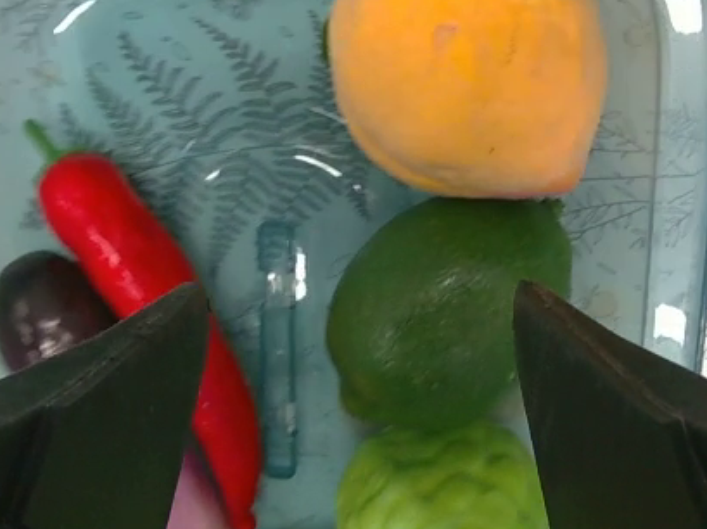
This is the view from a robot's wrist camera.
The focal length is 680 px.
What distance separates the surface at <31, 443> from the camera? Report lengths in mm. Reply in plain English.
Approximately 75 millimetres.
Does the surface at <114, 448> appear deeper in the image than the surface at <265, 6>?
no
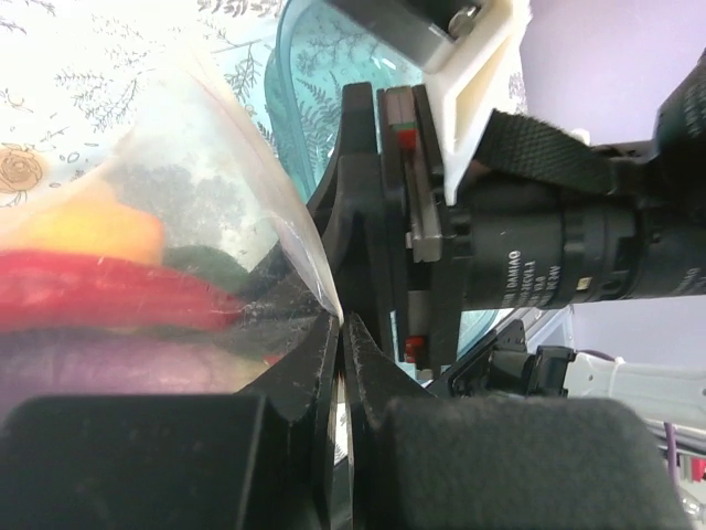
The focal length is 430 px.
What distance separates the surface at <318, 348> from the camera? Report lengths in mm. Reply in plain English.
Approximately 105 millimetres.
Does the surface at <704, 371> appear deeper in the image than the surface at <458, 388>?
no
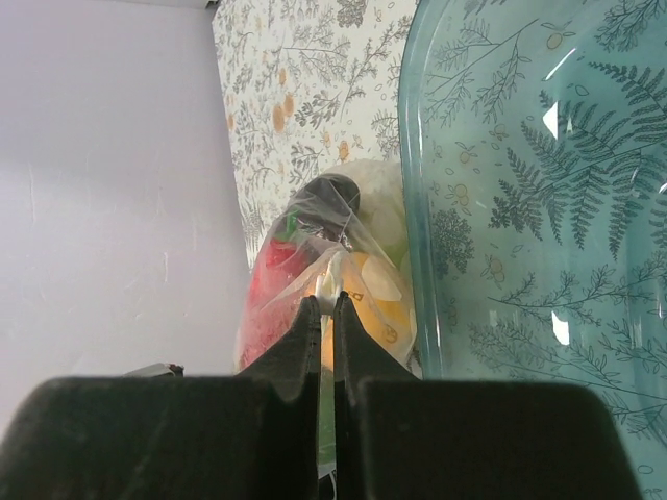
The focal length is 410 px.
What distance separates the surface at <300, 105> from the camera? Report lengths in mm. Reply in plain English.
Approximately 496 millimetres.
Does the surface at <588, 226> appear deeper in the image than the surface at <59, 69>?
no
